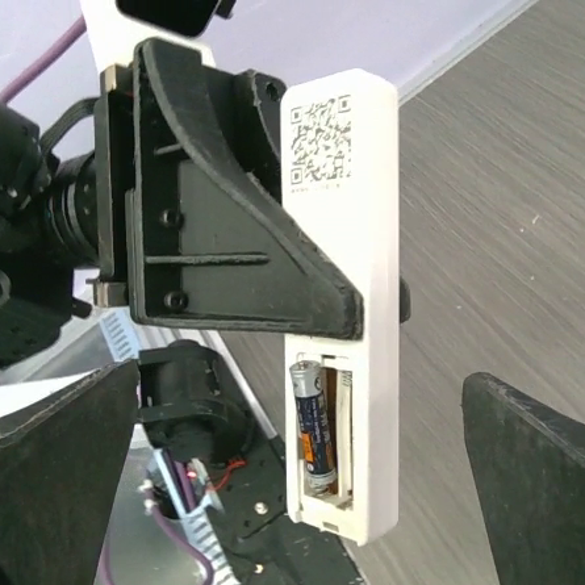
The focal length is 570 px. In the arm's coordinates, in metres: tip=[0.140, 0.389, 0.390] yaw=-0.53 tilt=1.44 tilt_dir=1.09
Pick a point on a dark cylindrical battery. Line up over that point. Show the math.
Dark cylindrical battery: pixel (306, 374)
Spot straight below the gripper: (345, 430)
Offset right in the image ≈ -0.011 m
Offset up in the image ≈ 0.018 m
Image right, in the arm's axes = (cos(yaw), sin(yaw)) = (cos(-0.53), sin(-0.53)) = (0.863, -0.506)
Image up, in the arm's axes = (-sin(yaw), cos(yaw)) = (0.506, 0.863)
Move = offset right · image right + offset up · image up = -0.011 · (0.863, -0.506) + 0.018 · (0.506, 0.863) = (0.000, 0.021) m
Target = tip + move = (0.140, 0.389) + (0.000, 0.021) = (0.140, 0.410) m
Length of the move = √(0.000² + 0.021²) = 0.021 m
Lined up before moving (within 0.02 m)? 0.021 ≥ 0.02, so no
